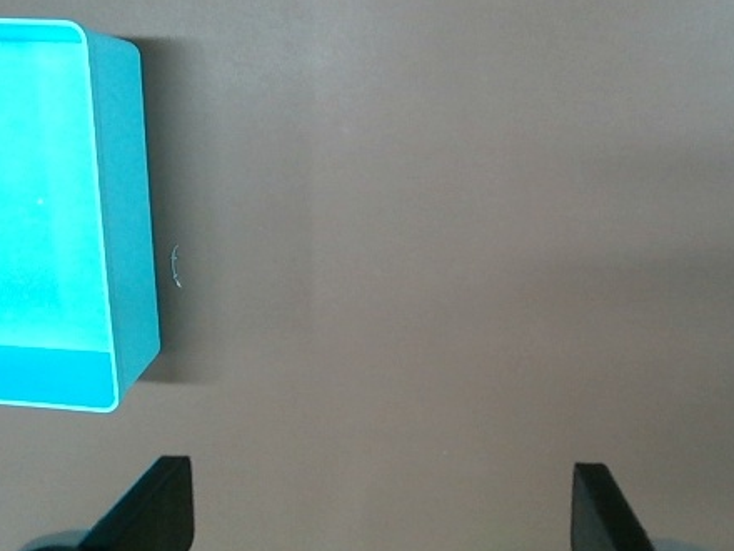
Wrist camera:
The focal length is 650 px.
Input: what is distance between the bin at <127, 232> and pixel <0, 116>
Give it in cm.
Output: 17.9 cm
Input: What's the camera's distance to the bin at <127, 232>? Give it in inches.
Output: 23.6 in
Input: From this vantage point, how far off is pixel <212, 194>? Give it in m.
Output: 0.625 m
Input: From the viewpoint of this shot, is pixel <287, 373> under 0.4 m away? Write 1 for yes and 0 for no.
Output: 0
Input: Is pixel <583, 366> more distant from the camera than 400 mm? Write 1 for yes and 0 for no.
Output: 1
